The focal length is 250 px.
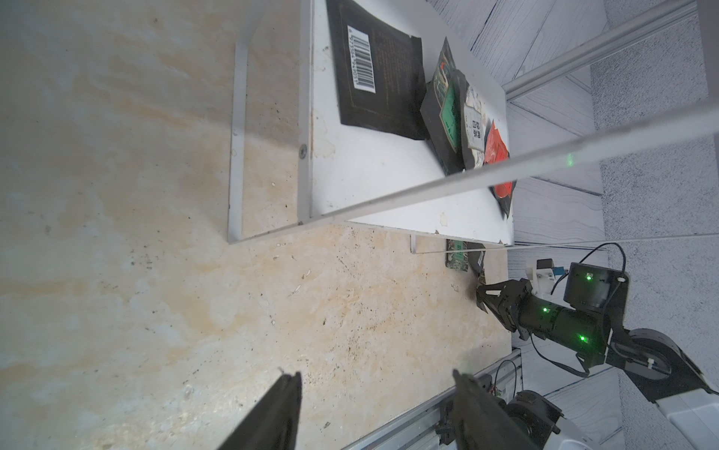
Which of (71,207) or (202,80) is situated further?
(202,80)

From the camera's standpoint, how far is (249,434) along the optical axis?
0.063 metres

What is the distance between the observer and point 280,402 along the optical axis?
0.245 ft

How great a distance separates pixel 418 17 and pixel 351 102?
0.121 m

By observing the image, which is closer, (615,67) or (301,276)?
(301,276)

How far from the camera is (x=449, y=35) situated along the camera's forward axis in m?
0.246

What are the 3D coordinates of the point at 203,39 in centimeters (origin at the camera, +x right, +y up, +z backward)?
(-16.2, 18.3, -24.7)

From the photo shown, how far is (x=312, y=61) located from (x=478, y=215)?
0.662ft

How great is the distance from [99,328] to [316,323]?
0.186 meters

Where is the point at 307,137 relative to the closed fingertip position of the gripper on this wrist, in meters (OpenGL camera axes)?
(-0.033, 0.102, -0.042)

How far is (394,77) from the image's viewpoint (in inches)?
7.04

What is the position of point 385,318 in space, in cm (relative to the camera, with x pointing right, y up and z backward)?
(2.7, -11.5, -38.6)

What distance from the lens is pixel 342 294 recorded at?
1.103 ft

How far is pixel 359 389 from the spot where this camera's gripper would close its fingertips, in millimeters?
286

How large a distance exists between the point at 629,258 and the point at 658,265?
46 mm

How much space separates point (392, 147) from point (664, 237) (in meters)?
0.717

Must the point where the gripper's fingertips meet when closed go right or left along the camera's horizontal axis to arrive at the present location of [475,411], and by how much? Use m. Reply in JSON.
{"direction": "right", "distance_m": 0.030}

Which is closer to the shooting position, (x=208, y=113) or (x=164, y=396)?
(x=164, y=396)

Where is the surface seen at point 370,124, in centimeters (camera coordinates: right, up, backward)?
(0.1, 6.9, -16.3)

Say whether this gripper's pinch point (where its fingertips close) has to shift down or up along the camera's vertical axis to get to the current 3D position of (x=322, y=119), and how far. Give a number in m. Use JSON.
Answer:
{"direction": "up", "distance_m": 0.113}

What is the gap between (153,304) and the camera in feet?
0.686

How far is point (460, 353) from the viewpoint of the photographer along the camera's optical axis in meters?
0.521

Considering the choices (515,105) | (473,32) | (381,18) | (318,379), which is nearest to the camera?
(381,18)

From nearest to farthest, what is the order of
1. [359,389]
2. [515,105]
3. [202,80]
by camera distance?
1. [202,80]
2. [359,389]
3. [515,105]

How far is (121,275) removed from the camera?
19.8 cm

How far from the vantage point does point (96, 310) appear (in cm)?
18.7

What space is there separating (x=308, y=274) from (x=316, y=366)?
4.08 inches
